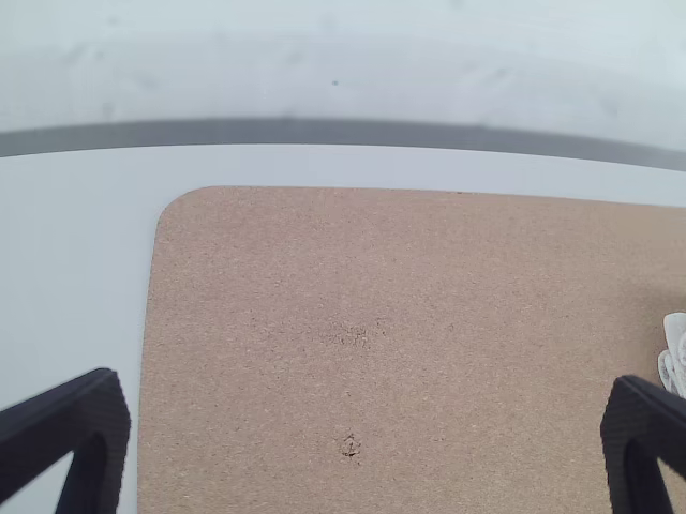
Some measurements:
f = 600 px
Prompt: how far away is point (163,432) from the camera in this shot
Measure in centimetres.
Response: 30.5 centimetres from the camera.

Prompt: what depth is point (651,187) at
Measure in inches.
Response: Its depth is about 19.4 inches.

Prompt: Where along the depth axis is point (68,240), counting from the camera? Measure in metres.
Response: I'd estimate 0.369 metres.

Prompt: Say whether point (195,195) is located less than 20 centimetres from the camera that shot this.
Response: no

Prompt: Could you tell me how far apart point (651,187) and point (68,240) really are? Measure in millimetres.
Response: It's about 496 millimetres.

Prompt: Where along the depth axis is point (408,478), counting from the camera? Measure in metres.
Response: It's roughly 0.312 metres from the lens.

